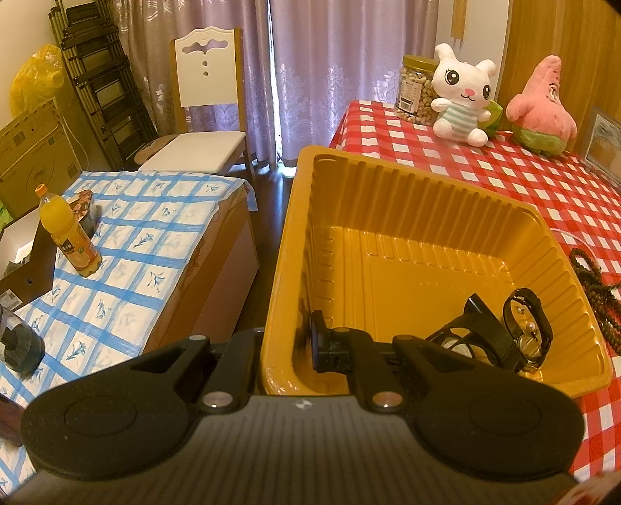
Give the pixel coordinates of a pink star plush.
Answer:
(543, 109)

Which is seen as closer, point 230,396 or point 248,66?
point 230,396

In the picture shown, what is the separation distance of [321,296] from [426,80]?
0.48 metres

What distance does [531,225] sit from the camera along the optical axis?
23.8cm

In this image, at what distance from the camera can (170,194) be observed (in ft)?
2.74

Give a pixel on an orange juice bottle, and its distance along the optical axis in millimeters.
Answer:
(68, 233), 532 millimeters

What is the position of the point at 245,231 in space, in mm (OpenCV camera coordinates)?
(-202, -49, 1013)

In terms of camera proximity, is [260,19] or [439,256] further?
[260,19]

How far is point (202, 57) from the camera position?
108.4 centimetres

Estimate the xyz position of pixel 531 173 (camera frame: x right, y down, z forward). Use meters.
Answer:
(0.450, -0.142, 0.425)

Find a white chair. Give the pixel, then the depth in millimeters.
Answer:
(206,97), 1215 millimeters

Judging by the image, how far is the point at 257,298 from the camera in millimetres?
1155

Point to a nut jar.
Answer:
(415, 89)

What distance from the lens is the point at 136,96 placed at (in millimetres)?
1552

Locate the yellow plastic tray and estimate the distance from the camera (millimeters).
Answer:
[427,183], 240 millimeters

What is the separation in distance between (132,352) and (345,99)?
1.46 m

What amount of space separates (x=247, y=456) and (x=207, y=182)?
2.979 ft

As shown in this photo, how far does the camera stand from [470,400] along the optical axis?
0.05 meters

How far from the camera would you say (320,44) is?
1201 millimetres

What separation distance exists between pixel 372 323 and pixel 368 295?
2.5 centimetres

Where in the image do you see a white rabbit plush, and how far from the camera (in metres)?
(462,101), 0.416 metres

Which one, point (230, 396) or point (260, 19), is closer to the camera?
point (230, 396)

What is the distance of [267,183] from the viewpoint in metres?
1.71
